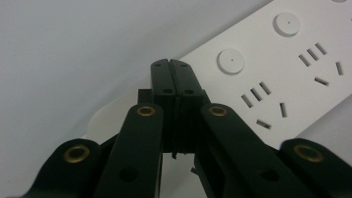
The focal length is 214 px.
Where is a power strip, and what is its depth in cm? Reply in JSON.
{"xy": [284, 63], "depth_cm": 11.9}
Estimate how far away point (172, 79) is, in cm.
9.2
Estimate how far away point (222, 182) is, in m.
0.064
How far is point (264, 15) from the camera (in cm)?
12.6
